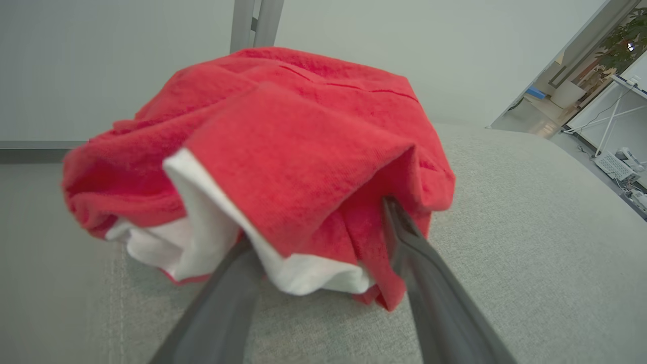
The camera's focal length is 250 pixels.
How far is the surface at (462,61) from where the picture was taken?
A) 0.703 meters B) 0.370 meters
Answer: A
I want to know how far the surface at (462,61) is from the surface at (135,269).
A) 1.477 meters B) 0.498 meters C) 0.857 meters D) 2.544 meters
Answer: C
I need to know which of the surface at (366,319) and the surface at (315,34) is farther from the camera.
A) the surface at (366,319) B) the surface at (315,34)
Answer: B
Give me the range from the camera to the surface at (135,269).
A) 0.260 meters B) 0.161 meters
Answer: B
